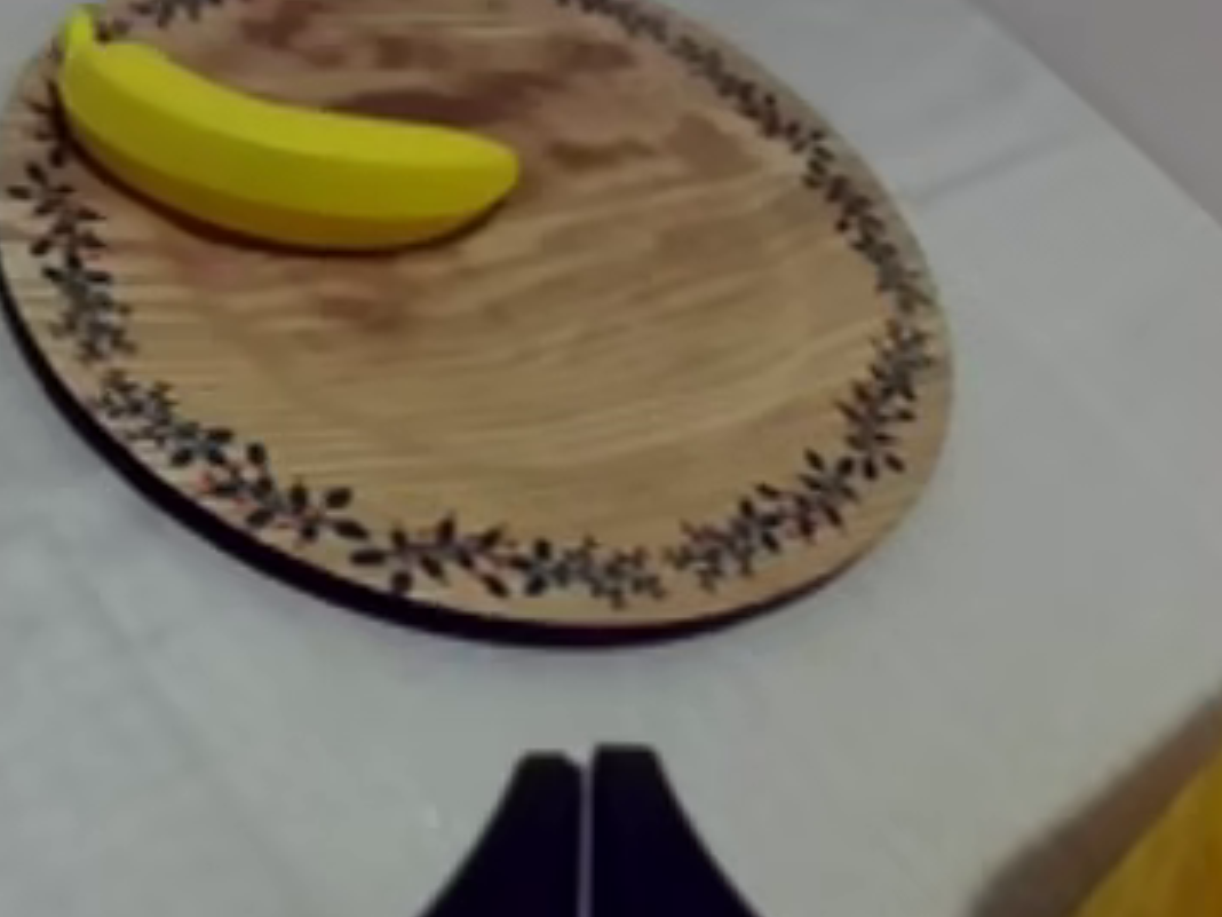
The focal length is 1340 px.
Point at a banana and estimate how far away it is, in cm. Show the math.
Pixel: (307, 176)
Edges: (247, 235), (289, 107)
Size in pixels = sqrt((289 - 247)**2 + (235 - 107)**2) = 135 px
Physical size ~ 3.6 cm
Distance from the camera = focal length * physical size / size in pixels = 1340 * 3.6 / 135 = 35.7 cm
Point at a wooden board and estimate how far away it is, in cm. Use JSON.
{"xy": [571, 424], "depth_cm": 35.6}
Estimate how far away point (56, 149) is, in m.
0.340
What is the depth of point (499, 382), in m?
0.355
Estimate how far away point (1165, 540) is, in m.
0.430
